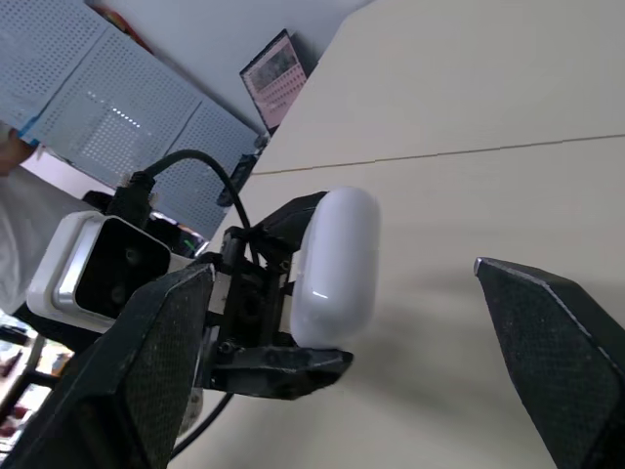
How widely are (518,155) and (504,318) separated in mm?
216

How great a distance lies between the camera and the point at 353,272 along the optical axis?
0.113 meters

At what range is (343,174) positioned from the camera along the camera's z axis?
45.5cm

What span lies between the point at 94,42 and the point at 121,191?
4.460 ft

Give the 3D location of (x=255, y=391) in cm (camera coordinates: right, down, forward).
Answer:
(-2.3, 5.9, 14.5)

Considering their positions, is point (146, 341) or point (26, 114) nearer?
point (146, 341)

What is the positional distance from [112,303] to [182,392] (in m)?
0.096

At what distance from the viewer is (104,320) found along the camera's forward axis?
0.497 feet

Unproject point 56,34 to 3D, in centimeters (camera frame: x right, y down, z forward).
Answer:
(-81.1, -63.3, 118.0)

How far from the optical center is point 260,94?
3.842 feet

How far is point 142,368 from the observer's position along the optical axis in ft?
0.207

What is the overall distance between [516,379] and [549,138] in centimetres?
22.6

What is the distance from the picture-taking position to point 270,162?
2.299 feet

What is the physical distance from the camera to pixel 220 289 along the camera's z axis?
0.608ft

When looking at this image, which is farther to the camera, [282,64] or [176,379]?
[282,64]

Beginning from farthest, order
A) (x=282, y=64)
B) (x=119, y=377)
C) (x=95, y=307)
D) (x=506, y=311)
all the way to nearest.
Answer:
(x=282, y=64), (x=95, y=307), (x=506, y=311), (x=119, y=377)

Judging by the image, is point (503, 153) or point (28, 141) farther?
point (28, 141)

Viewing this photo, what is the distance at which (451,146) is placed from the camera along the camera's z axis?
329mm

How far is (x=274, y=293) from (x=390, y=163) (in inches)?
9.14

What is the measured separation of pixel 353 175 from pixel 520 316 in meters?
0.363

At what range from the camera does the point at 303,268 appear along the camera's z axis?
124mm

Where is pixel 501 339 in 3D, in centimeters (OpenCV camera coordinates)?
(4.6, 2.5, 9.2)

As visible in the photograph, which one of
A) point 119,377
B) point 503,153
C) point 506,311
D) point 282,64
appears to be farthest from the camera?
point 282,64
